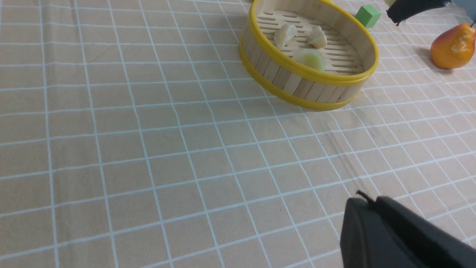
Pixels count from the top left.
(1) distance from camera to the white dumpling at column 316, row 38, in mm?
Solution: 573 mm
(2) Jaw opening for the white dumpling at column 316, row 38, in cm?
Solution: 3.0 cm
